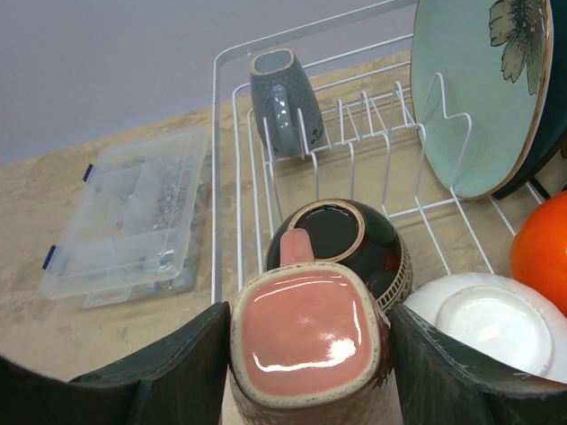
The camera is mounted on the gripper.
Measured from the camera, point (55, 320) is 39.7 centimeters away.
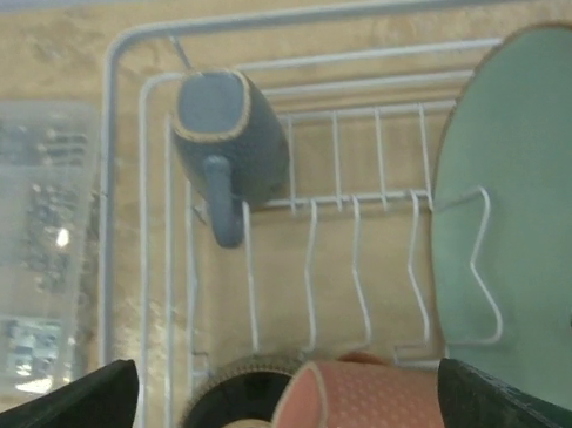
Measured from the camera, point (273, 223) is 36.4 centimeters away.
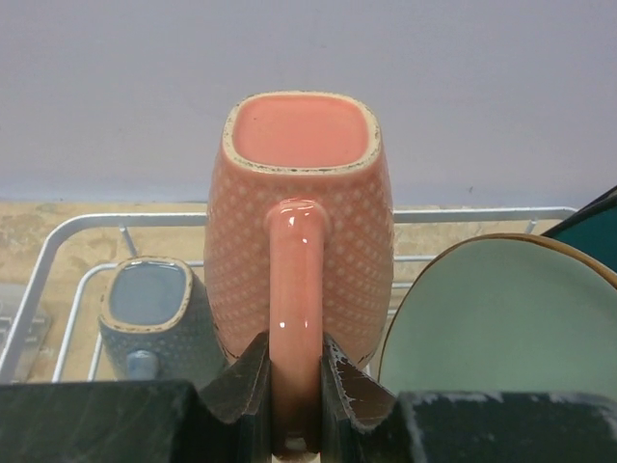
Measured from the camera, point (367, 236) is 12.9 centimeters away.
